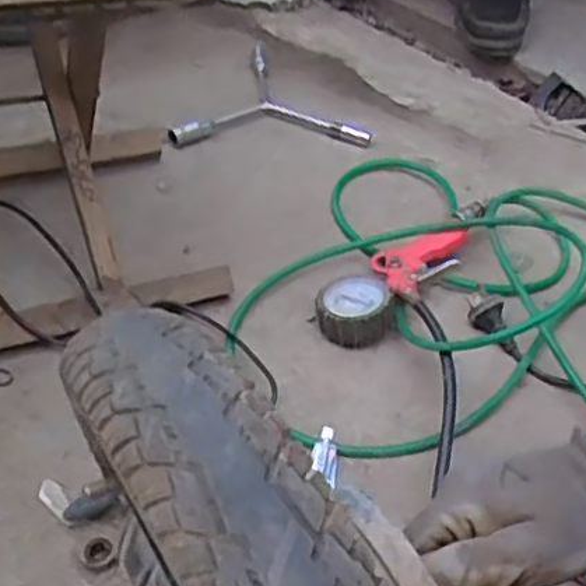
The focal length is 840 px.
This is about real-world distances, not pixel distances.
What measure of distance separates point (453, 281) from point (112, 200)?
14.65 inches

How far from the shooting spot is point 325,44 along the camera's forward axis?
120.1 cm

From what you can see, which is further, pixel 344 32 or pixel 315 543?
pixel 344 32

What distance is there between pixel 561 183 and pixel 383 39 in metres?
0.371

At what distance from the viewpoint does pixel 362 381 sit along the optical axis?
73.9 cm

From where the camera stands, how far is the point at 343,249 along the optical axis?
2.821 feet

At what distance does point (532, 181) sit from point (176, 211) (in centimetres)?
43.1

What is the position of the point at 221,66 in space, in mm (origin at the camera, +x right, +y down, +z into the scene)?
(-93, -302, 1175)

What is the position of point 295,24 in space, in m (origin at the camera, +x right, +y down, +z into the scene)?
(0.007, -0.377, 1.234)

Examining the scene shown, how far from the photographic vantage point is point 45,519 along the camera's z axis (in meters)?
0.639

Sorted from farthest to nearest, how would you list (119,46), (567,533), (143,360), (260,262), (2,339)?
(119,46) > (260,262) > (2,339) > (567,533) > (143,360)

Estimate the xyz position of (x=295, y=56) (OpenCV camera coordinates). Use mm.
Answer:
(6, -319, 1182)

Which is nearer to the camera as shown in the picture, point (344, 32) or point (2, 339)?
point (2, 339)

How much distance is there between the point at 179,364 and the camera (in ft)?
0.955

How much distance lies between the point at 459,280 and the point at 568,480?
440 mm

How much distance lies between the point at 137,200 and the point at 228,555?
2.446 feet

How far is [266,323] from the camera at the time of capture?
788mm

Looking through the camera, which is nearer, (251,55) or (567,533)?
(567,533)

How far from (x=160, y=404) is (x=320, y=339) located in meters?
0.509

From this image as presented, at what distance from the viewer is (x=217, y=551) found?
23.6 cm

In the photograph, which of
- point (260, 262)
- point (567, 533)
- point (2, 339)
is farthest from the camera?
point (260, 262)

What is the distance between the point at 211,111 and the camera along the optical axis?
1.149 m

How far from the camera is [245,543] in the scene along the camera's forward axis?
234mm
